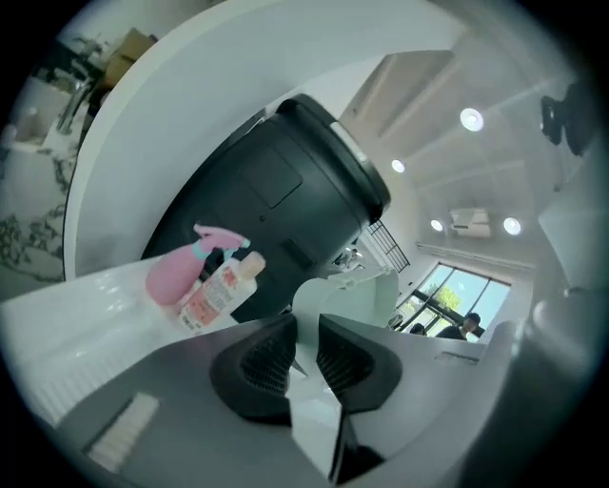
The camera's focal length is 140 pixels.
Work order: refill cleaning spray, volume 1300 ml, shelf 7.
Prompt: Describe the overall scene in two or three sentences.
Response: A fisheye view from a gripper shows its dark jaws in front of a pale object, with a spray bottle and a capped bottle in a white tray nearby. A large dark bin stands behind them. In the background is a bright room with ceiling lights, a large window and a person near it.

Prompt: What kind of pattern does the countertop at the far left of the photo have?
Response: Dark marble-like veining on white

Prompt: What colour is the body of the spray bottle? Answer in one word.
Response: Pink

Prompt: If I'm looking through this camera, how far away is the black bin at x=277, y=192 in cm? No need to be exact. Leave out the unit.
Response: 37

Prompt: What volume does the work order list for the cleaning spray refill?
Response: 1300 ml

